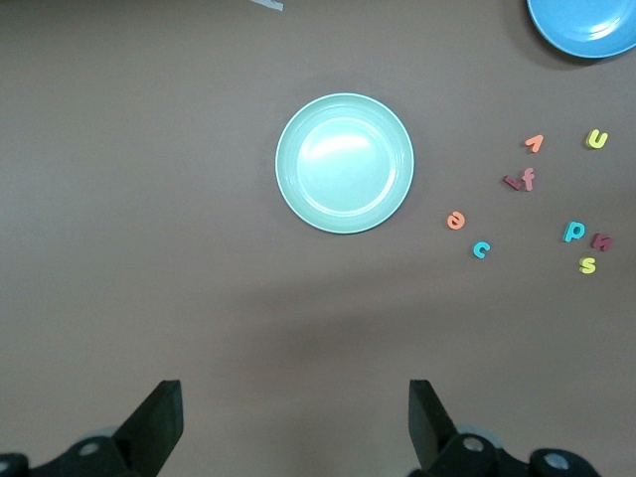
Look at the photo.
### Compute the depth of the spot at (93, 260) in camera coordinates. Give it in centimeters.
60.2

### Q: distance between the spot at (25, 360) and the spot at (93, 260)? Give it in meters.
0.210

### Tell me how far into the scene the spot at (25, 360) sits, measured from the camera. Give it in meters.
0.627

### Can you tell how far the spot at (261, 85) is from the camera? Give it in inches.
22.1

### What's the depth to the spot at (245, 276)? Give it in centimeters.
59.9

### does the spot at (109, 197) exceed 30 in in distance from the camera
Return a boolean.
False

